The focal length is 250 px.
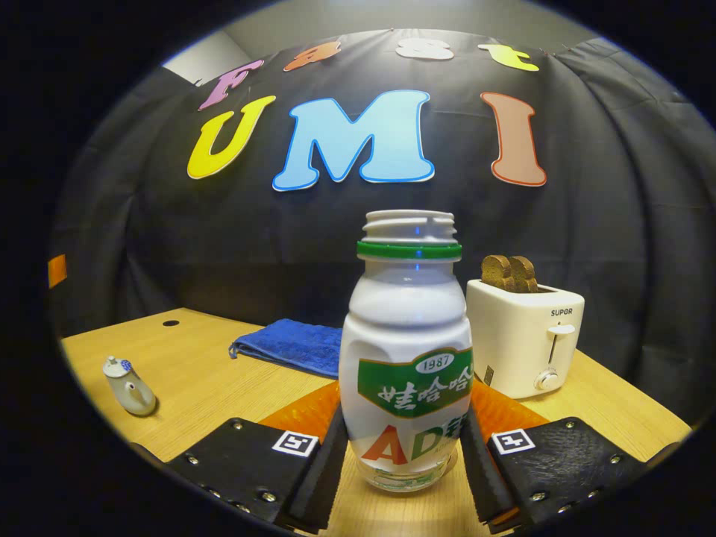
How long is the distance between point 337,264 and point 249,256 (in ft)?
0.771

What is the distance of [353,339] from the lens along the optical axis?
0.257 feet

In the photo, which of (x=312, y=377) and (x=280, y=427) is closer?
(x=280, y=427)

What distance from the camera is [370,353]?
7.3cm

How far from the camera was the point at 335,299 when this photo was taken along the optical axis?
0.511 meters

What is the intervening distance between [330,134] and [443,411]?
0.577 m

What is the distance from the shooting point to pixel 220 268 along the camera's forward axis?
1.906 feet

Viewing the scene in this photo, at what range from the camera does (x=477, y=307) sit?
12.66 inches

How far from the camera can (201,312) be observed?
62.0 cm

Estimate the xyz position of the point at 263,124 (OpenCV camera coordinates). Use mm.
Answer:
(-286, -443, 511)

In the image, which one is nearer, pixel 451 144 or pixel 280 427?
pixel 280 427

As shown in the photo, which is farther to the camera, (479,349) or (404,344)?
(479,349)

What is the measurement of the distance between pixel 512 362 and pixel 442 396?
22.1cm

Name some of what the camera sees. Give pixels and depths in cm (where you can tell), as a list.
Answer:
- water bottle (405, 358)
- toaster (524, 335): 20.6 cm
- blue towel (289, 344): 40.9 cm

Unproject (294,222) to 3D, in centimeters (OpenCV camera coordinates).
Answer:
(-14.1, -11.3, 50.5)

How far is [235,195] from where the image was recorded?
1.767 ft

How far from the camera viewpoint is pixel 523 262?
27.8 cm

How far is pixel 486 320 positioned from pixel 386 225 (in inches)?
11.06
